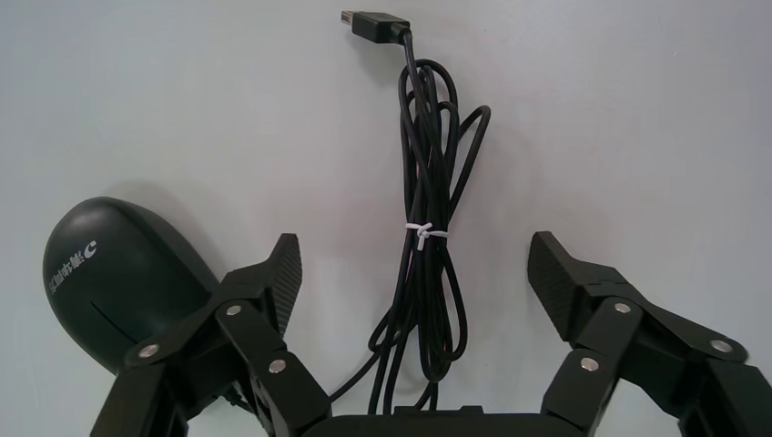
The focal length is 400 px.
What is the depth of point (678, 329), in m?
0.100
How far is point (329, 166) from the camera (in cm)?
17.7
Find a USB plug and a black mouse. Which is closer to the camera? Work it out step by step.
USB plug: at (373, 26), depth: about 15.2 cm
Black mouse: at (109, 273), depth: about 17.5 cm
Depths: 15.2 < 17.5
Closer to the camera: USB plug
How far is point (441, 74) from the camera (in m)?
0.159
